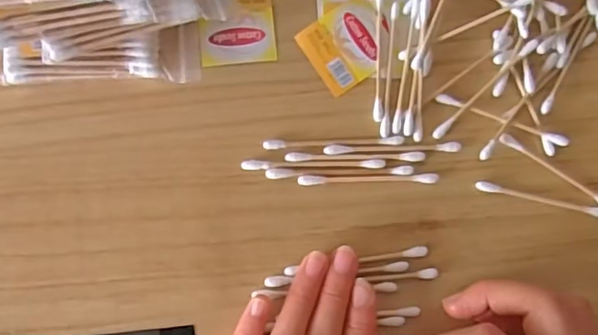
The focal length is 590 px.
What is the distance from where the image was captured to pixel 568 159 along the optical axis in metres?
0.308

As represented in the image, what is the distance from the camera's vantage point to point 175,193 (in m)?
0.291

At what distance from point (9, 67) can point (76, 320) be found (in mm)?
125

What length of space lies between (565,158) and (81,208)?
9.81 inches

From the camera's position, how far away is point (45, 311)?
0.920 feet

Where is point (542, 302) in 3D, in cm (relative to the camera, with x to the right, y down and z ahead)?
(10.7, 6.0, 25.8)

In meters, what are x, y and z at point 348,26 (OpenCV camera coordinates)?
(0.026, -0.073, 0.304)

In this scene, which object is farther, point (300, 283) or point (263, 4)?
point (263, 4)

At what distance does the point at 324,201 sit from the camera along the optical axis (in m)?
0.294

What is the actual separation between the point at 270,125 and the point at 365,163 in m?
0.052

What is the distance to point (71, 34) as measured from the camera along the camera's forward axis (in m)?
0.256

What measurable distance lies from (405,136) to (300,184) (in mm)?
59

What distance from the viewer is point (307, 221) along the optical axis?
29.4 cm

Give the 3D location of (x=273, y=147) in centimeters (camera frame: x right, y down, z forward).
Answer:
(-1.3, -1.0, 29.5)

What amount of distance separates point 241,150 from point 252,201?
0.026 metres

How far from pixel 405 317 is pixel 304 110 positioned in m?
0.115

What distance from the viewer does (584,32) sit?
313 millimetres

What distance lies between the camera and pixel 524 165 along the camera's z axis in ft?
0.992

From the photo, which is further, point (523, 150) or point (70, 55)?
point (523, 150)

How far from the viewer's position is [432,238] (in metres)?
0.296
